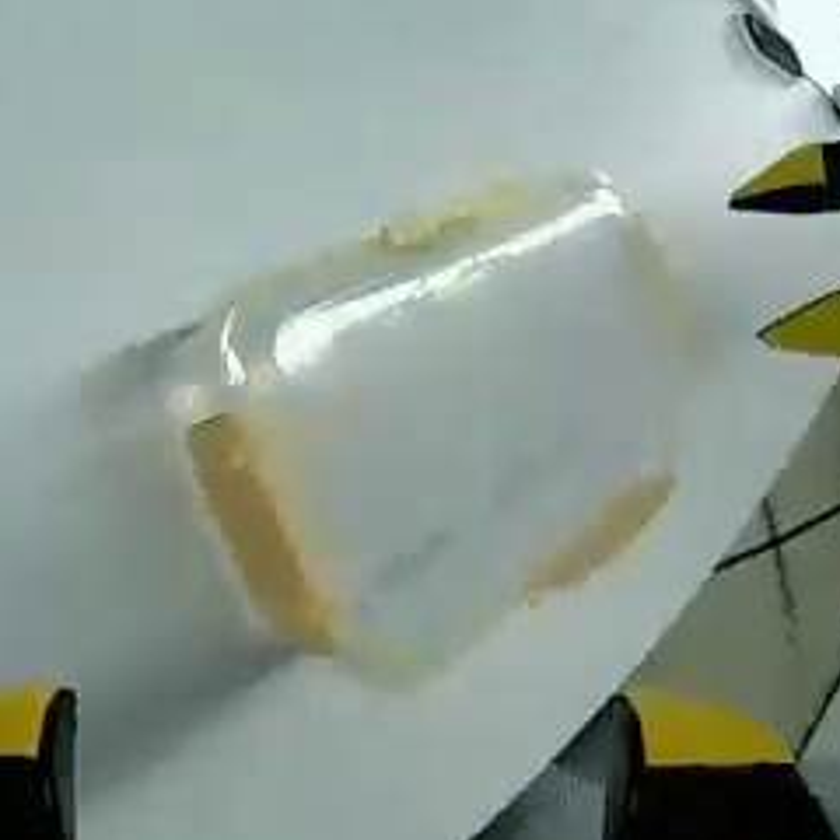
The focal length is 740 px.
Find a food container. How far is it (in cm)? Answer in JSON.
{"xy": [425, 414], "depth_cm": 18.5}
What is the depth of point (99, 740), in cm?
19.3
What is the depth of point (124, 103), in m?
0.238
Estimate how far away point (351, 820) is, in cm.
23.1
